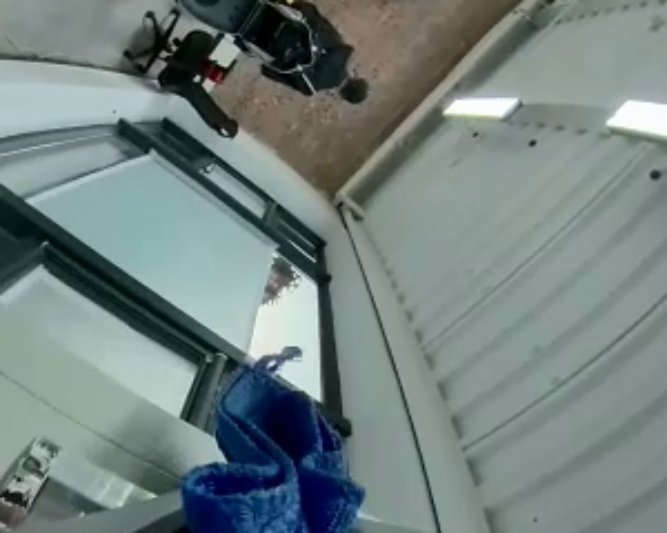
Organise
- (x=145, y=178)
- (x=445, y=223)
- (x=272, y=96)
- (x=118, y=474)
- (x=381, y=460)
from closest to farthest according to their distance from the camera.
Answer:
(x=118, y=474)
(x=381, y=460)
(x=145, y=178)
(x=445, y=223)
(x=272, y=96)

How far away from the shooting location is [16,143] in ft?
4.165

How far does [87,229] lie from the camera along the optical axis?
51.03 inches

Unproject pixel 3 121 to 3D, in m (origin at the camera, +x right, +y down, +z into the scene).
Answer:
(-1.513, -0.794, 1.135)

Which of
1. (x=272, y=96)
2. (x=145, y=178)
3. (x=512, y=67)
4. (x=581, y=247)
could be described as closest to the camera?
(x=581, y=247)

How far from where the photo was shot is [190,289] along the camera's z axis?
5.108 feet

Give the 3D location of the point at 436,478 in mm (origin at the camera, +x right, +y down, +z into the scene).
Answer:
(413, 770, 1087)

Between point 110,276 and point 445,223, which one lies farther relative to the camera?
point 445,223

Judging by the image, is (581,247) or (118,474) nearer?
(118,474)

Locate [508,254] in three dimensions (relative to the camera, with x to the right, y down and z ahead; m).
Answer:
(1.011, -0.094, 1.908)

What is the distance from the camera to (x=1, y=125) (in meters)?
1.131

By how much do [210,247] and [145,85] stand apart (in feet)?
5.740

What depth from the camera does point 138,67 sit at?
8.474 ft

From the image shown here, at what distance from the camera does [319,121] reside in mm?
4081

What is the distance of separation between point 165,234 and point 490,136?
2.814 m

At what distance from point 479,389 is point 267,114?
12.484 ft

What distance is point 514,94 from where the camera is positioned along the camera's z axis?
2808 mm

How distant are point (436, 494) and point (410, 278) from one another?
1693 millimetres

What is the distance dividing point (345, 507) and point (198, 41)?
3.294m

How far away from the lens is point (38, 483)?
7.2cm

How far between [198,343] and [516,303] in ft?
4.990

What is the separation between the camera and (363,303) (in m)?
2.348

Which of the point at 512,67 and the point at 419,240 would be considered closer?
the point at 419,240
